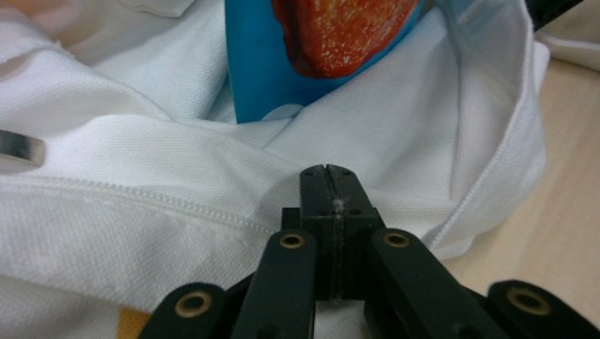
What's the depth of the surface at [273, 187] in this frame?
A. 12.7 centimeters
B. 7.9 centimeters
A

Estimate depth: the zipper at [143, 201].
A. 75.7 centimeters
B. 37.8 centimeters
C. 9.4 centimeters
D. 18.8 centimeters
C

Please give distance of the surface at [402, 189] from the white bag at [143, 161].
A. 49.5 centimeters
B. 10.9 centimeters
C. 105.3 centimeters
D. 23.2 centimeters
B

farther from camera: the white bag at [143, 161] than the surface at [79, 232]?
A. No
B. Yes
B

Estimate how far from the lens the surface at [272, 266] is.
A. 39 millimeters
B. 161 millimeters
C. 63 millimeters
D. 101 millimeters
C

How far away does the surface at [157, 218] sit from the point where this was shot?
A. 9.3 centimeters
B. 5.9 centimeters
A

